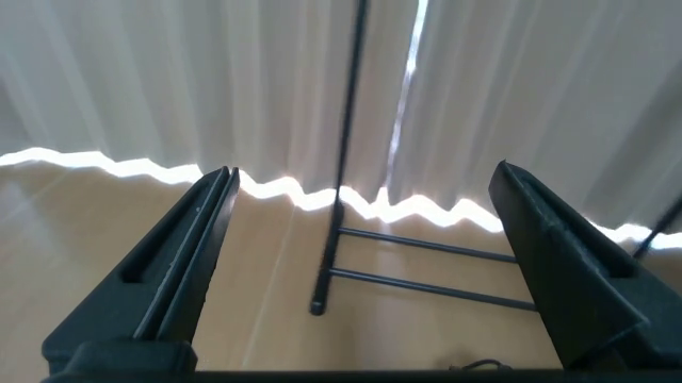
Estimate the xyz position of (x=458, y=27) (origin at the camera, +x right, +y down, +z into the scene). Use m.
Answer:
(0.297, -0.402, 0.830)

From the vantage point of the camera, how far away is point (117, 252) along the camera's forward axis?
3.057 ft

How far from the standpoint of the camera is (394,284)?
936 millimetres

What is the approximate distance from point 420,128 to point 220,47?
0.609 metres

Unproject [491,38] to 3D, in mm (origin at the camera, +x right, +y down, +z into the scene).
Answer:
(380, -376, 834)

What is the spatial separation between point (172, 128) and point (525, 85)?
3.492ft

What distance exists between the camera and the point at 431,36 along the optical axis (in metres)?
0.853

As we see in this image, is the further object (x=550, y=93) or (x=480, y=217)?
(x=480, y=217)

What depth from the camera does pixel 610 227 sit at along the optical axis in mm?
1112

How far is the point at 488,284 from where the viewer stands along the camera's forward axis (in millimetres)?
963

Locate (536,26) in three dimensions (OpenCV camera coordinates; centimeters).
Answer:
(47.1, -39.2, 80.1)

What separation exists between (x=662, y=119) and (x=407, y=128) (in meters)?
0.653

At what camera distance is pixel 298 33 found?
901mm

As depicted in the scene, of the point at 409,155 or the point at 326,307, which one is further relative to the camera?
the point at 409,155

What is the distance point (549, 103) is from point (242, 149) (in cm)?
92.1

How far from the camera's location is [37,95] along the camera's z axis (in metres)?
1.096

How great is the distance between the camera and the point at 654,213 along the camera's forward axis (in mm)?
1057

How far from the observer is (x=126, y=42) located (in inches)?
37.71

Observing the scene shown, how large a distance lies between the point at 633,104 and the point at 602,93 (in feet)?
0.289

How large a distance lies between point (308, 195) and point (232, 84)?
426 millimetres
